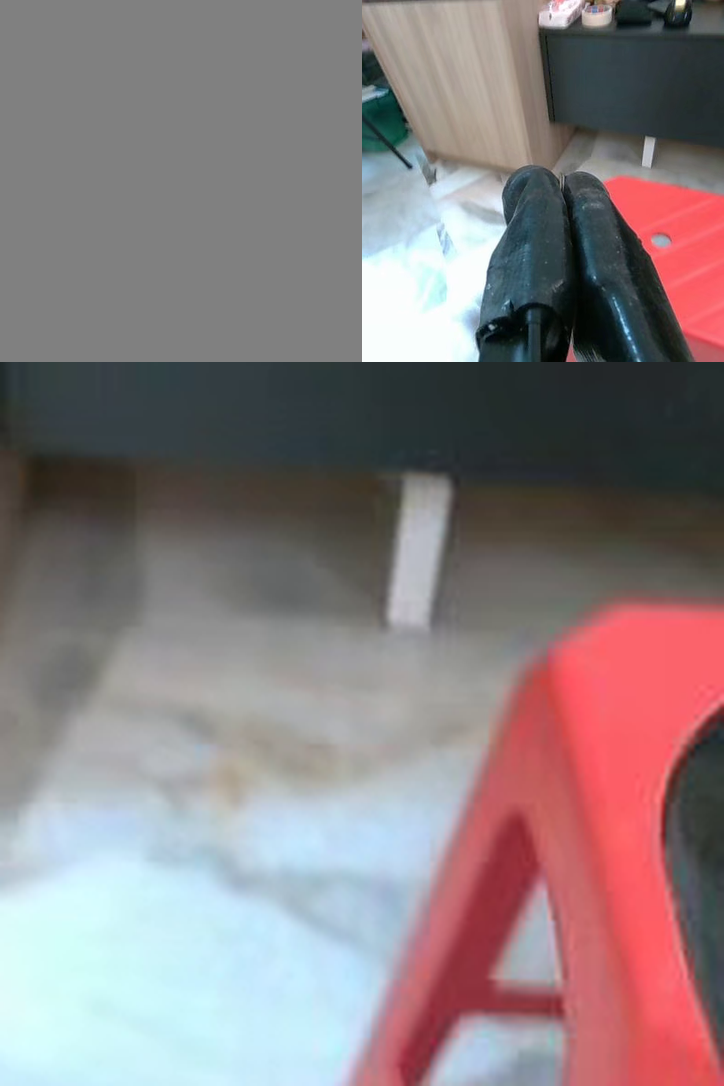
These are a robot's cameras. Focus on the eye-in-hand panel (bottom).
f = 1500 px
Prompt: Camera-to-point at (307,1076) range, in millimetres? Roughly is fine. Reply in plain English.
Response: The point at (307,1076) lies at roughly 1034 mm from the camera.

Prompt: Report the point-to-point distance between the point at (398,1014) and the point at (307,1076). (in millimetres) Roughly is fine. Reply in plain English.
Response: Going straight from the point at (398,1014) to the point at (307,1076) covers 180 mm.

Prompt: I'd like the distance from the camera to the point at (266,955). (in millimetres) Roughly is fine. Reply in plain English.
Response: Relative to the camera, the point at (266,955) sits at a depth of 1113 mm.

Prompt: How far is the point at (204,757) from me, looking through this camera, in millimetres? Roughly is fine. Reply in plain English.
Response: Looking through the camera, the point at (204,757) is about 1265 mm away.

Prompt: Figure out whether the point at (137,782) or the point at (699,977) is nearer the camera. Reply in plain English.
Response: The point at (699,977) and the point at (137,782) differ in depth, and the closer of them is the point at (699,977).

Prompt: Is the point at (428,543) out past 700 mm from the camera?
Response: yes

